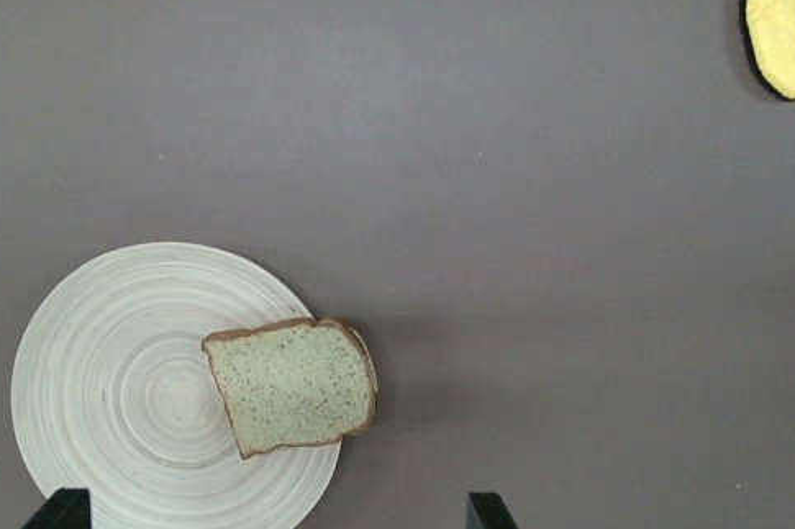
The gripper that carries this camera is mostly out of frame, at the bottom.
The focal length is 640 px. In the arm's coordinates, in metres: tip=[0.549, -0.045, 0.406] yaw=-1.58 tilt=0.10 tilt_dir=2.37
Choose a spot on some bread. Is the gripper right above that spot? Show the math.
Bread: pixel (295, 379)
Where the gripper would land: (342, 258)
Gap right in the image: about -0.039 m
Gap up in the image: about -0.094 m
Image right, in the arm's axes = (cos(yaw), sin(yaw)) = (cos(-1.58), sin(-1.58)) = (-0.009, -1.000)
Image up, in the arm's axes = (-sin(yaw), cos(yaw)) = (1.000, -0.009)
Move = gap right * image right + gap up * image up = -0.039 * (-0.009, -1.000) + (-0.094) * (1.000, -0.009) = (-0.094, 0.040) m
Target = tip + move = (0.549, -0.045) + (-0.094, 0.040) = (0.455, -0.005) m
Length of the move = sqrt((-0.094)^2 + 0.040^2) = 0.102 m
Lined up (within 0.02 m)? 0.102 >= 0.02, so no
